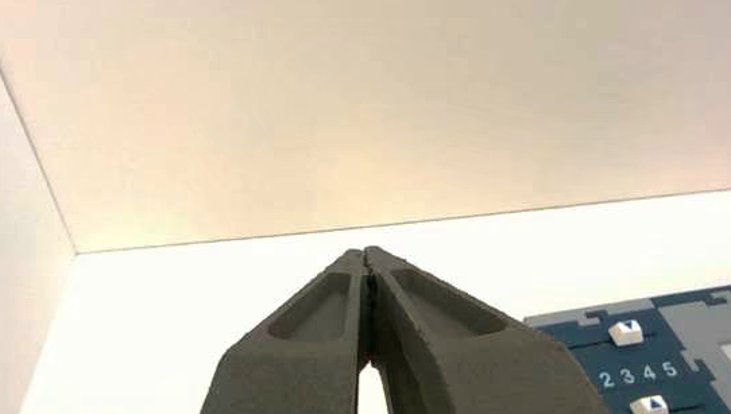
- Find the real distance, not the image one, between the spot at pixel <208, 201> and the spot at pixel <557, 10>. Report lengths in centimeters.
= 37.1
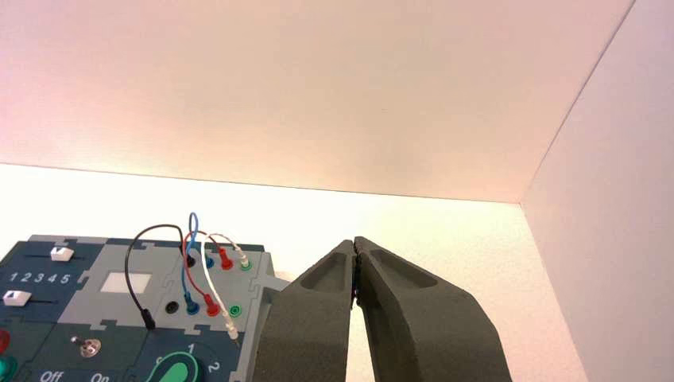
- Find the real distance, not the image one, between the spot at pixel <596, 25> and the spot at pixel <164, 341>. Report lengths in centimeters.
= 59.5
